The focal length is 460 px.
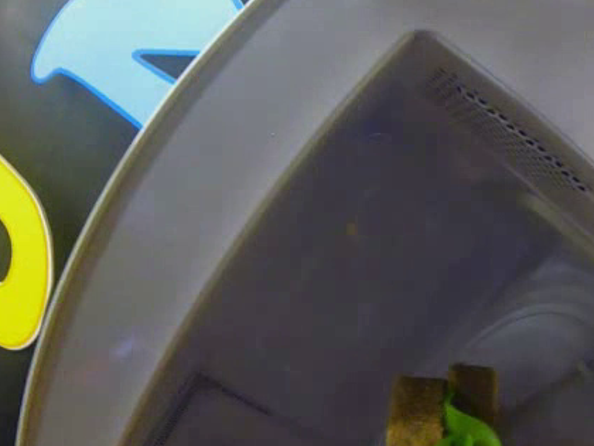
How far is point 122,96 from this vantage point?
47.1cm

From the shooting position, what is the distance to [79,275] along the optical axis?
11.6 cm

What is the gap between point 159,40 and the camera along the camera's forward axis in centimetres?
44.6

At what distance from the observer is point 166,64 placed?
452mm

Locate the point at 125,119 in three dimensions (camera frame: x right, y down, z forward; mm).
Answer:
(-195, -131, 476)

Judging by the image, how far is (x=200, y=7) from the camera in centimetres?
42.8

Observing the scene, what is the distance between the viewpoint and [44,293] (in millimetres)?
544

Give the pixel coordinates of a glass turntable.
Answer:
(574, 354)

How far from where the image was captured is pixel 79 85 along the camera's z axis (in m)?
0.480

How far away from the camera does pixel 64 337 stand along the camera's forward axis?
4.69 inches

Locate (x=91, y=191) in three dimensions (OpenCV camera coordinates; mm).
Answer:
(-242, -48, 501)
